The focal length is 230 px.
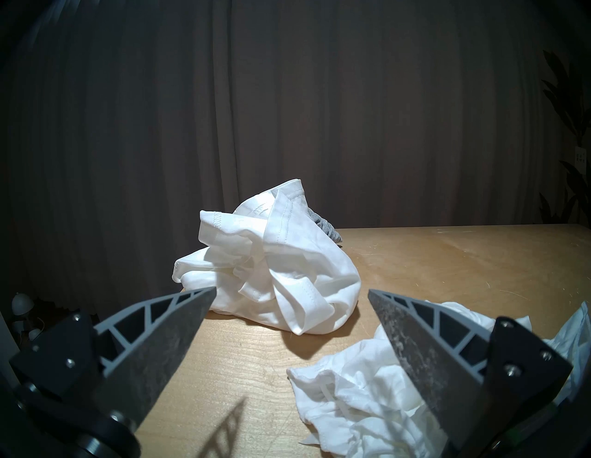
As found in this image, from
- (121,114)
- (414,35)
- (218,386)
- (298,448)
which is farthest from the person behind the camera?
(121,114)

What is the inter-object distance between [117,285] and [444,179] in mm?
1821

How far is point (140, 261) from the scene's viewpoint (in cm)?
110.0

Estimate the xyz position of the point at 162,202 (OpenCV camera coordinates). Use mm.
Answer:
(-627, -123, 1044)

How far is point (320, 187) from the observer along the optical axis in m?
1.037

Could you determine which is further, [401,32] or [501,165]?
[501,165]

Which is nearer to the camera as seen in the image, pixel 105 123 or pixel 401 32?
pixel 401 32

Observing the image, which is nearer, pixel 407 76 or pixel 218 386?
pixel 218 386

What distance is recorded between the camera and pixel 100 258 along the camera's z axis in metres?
1.143

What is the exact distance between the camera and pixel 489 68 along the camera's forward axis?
797mm

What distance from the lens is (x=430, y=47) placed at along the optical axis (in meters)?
0.814

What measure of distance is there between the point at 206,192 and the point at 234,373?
92.3cm

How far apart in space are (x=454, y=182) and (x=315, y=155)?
67.3 centimetres

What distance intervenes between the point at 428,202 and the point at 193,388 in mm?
1183

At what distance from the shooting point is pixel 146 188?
101.8 centimetres

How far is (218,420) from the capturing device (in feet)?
0.544

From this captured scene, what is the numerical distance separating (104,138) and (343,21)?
122.4 cm

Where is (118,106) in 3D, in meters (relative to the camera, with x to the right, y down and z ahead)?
(-0.795, -0.558, 0.882)

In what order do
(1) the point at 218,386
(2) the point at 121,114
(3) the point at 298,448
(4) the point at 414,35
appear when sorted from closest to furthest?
1. (3) the point at 298,448
2. (1) the point at 218,386
3. (4) the point at 414,35
4. (2) the point at 121,114

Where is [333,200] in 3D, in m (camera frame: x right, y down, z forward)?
(0.200, -0.133, 1.087)

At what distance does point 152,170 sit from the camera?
1002mm

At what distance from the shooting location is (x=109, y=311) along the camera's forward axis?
1247 mm

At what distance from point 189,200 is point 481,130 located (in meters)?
1.420
